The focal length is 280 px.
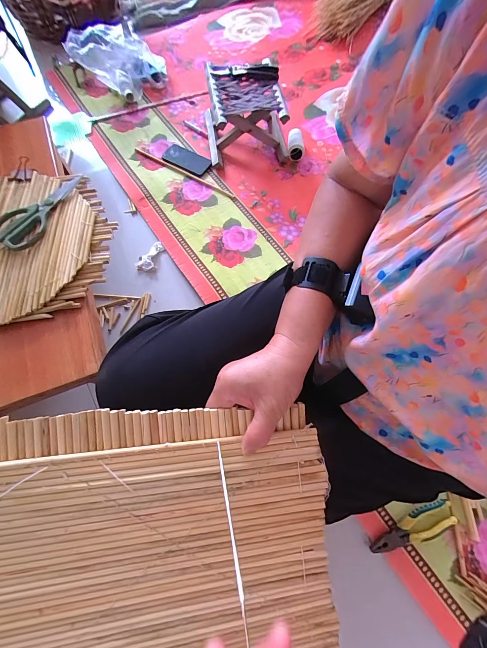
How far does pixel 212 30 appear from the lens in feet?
3.652

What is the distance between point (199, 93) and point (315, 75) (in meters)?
0.466

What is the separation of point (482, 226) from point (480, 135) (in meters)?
0.050

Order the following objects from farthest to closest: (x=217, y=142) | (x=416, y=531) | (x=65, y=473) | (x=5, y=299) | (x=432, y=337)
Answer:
(x=217, y=142)
(x=416, y=531)
(x=5, y=299)
(x=65, y=473)
(x=432, y=337)

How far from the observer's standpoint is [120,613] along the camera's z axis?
251 mm

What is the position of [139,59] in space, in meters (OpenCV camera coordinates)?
(-0.350, -0.887, 0.941)

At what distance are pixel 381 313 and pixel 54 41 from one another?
5.344ft

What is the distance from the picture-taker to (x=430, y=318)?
0.207 meters

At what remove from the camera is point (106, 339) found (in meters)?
0.727

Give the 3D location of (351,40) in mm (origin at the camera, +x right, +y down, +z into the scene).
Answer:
(452, -1184, 1171)

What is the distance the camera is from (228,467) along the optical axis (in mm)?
265

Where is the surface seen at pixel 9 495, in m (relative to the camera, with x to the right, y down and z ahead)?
(-0.202, 0.148, 0.242)

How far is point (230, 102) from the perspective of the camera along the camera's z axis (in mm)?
800

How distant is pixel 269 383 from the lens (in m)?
0.254

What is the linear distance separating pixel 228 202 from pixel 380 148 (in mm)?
712

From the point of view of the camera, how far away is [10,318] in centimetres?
48.4

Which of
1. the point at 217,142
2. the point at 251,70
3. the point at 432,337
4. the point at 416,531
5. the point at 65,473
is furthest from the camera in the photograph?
the point at 217,142

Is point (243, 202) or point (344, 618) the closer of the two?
point (344, 618)

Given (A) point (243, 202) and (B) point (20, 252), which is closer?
(B) point (20, 252)

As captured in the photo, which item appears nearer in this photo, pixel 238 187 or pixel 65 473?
pixel 65 473

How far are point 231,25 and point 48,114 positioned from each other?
79.8 centimetres

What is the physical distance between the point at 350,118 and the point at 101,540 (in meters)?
0.420

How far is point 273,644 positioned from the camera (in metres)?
0.141
